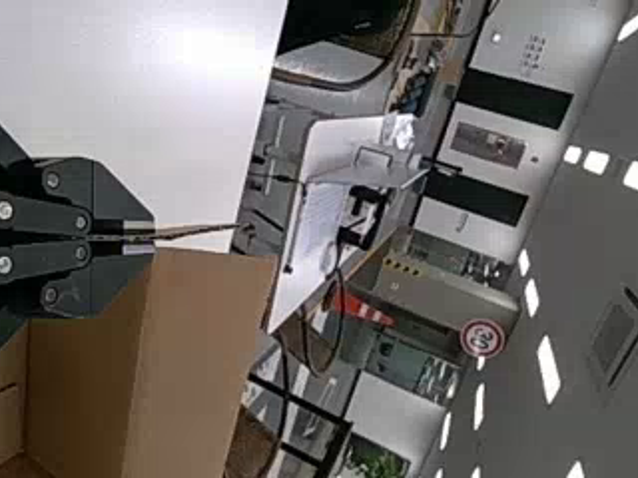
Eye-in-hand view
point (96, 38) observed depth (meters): 0.30
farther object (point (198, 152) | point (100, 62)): point (198, 152)
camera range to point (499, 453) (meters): 5.84
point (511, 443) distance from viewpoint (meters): 5.51
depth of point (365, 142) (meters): 1.42
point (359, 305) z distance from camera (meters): 4.99
